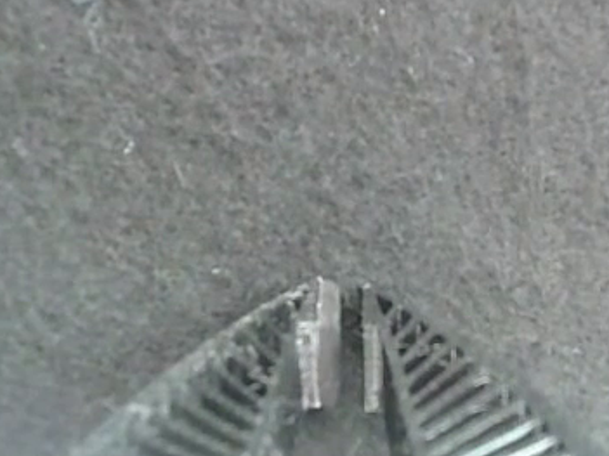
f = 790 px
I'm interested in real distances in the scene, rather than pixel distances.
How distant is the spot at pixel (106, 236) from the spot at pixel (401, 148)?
5.3cm.
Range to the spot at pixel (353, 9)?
13.3cm.
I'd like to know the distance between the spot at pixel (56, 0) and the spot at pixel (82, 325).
5.5cm.
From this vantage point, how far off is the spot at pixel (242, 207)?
13.8cm.
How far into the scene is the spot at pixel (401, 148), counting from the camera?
13.6cm.
